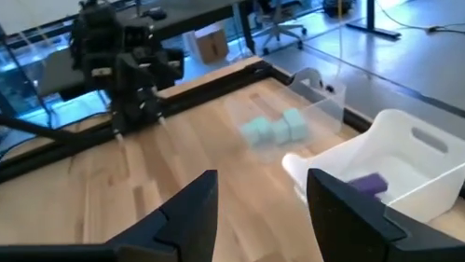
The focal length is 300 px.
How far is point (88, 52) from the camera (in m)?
0.518
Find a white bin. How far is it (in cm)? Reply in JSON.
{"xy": [421, 158], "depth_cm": 42.1}
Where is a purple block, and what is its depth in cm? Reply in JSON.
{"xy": [369, 185], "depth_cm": 39.2}
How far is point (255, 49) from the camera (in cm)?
342.0
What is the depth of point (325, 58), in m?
2.913
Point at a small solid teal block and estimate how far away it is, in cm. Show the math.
Pixel: (280, 128)
Edge pixels: (278, 120), (283, 143)
Size in pixels = sqrt((283 - 278)^2 + (143 - 120)^2) = 24 px
True size ≈ 4.2 cm
Distance = focal length * true size / size in pixels = 300 * 4.2 / 24 = 52.5 cm
